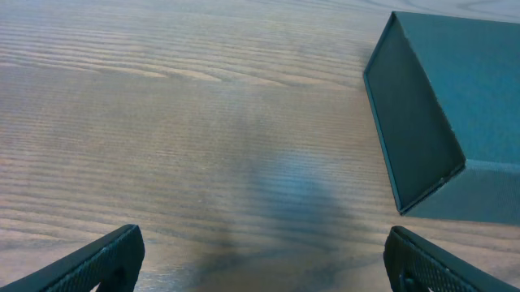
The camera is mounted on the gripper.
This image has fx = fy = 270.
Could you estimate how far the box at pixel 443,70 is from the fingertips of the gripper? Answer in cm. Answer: 20.5
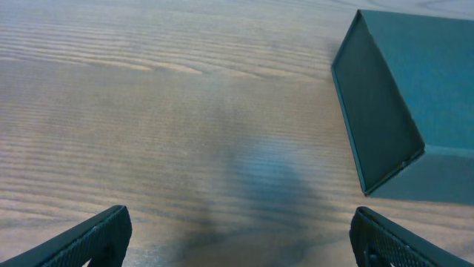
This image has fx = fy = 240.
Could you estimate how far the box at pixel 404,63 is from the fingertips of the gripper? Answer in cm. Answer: 20.5
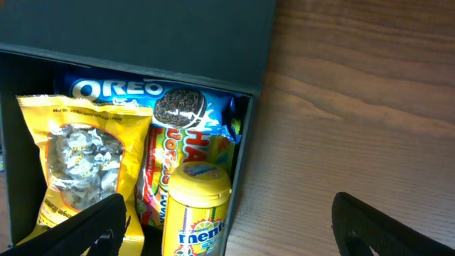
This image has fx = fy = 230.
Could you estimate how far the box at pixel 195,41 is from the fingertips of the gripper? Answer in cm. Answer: 11.3
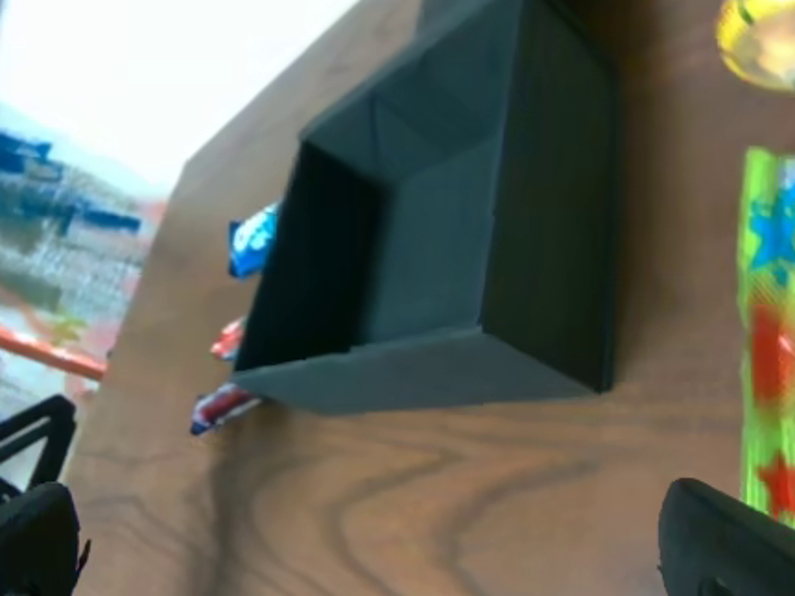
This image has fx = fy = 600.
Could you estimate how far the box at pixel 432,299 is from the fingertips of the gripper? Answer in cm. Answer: 27.1
